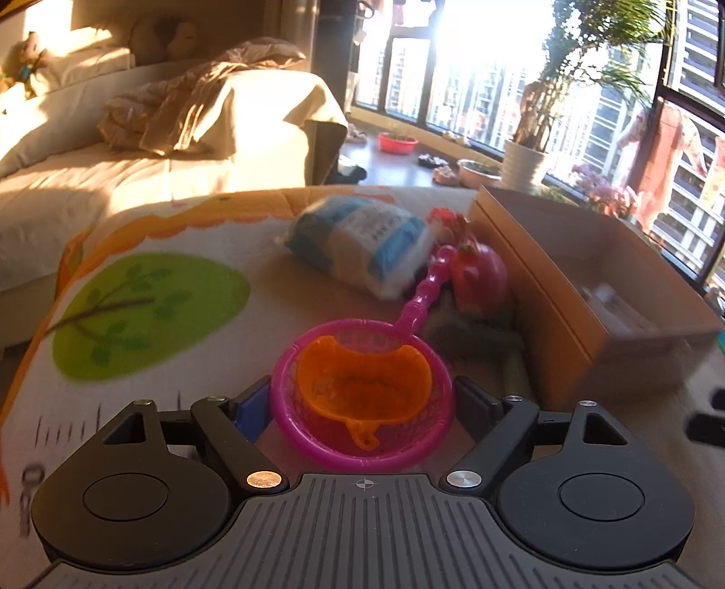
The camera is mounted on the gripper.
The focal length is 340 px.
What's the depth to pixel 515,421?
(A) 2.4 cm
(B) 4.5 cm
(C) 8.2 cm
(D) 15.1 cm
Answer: C
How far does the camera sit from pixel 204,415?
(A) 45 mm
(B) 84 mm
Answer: B
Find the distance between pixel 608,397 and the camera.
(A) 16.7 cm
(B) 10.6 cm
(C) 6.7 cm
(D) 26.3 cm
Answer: A
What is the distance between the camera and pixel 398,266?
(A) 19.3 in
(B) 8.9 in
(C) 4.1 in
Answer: B
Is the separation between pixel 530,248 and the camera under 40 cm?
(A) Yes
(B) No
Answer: A
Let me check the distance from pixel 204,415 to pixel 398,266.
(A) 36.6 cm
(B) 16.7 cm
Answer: B
